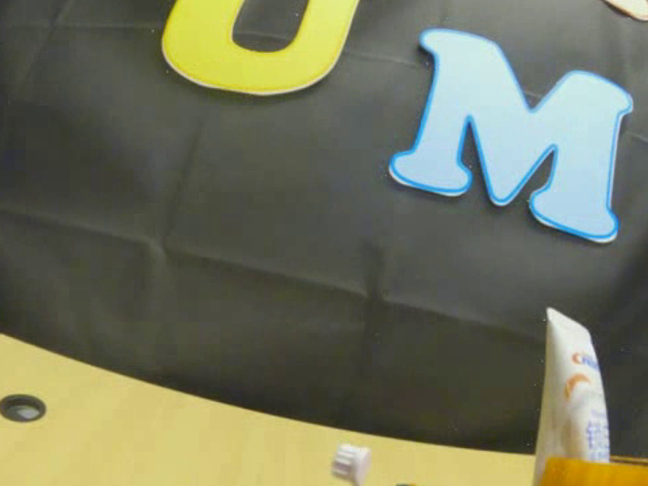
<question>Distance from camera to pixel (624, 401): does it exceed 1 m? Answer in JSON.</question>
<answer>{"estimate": false}</answer>
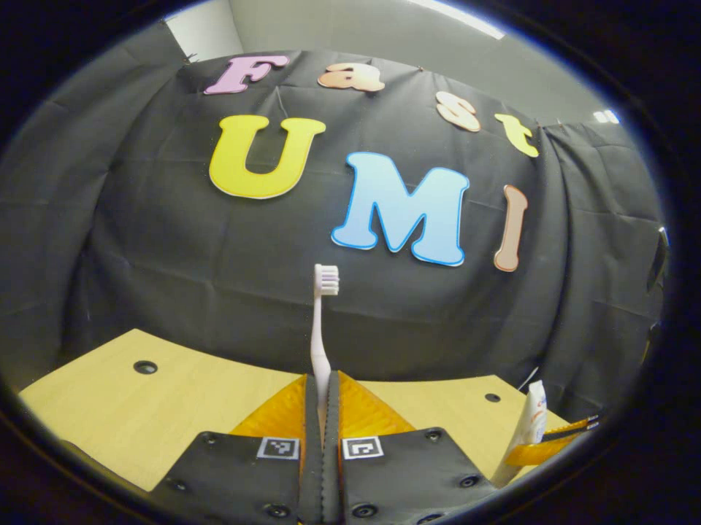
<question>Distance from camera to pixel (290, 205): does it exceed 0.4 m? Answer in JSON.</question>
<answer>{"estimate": true}</answer>
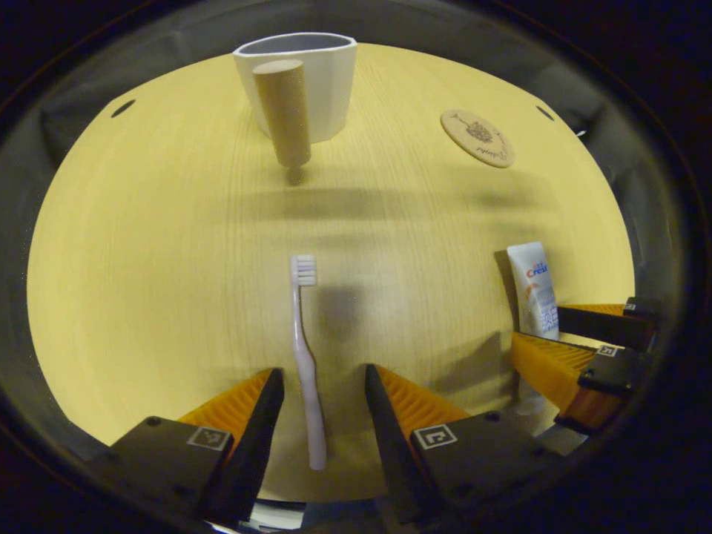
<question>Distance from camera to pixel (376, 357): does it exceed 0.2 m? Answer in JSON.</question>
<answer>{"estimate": false}</answer>
